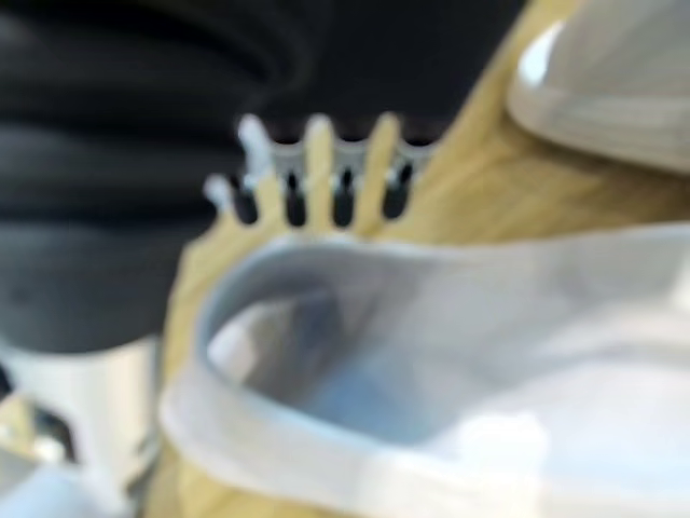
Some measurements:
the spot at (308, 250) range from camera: 165 mm
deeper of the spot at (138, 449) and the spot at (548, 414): the spot at (548, 414)
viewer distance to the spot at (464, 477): 106 mm
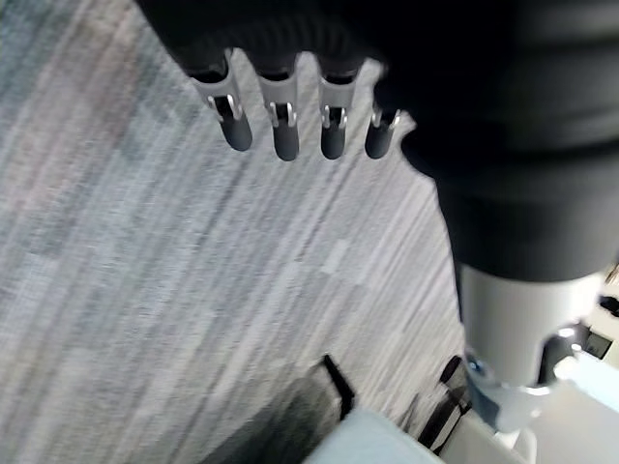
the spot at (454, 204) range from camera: 72 mm
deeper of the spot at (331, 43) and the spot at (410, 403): the spot at (410, 403)
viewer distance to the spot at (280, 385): 610 mm
